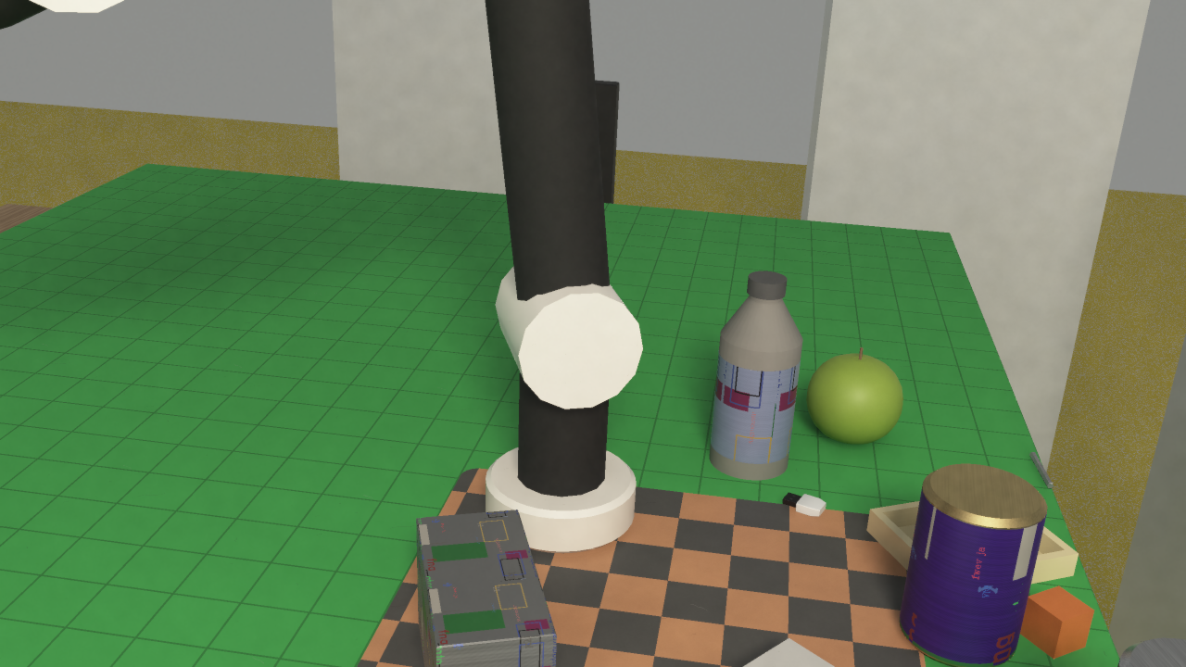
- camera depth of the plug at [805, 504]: 88.8cm
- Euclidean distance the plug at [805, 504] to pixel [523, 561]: 29.3cm
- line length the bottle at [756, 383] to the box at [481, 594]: 33.5cm
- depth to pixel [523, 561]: 67.7cm
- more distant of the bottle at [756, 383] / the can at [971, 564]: The bottle
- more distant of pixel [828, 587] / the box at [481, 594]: Pixel [828, 587]
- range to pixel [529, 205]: 74.8cm
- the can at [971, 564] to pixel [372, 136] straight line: 273.8cm
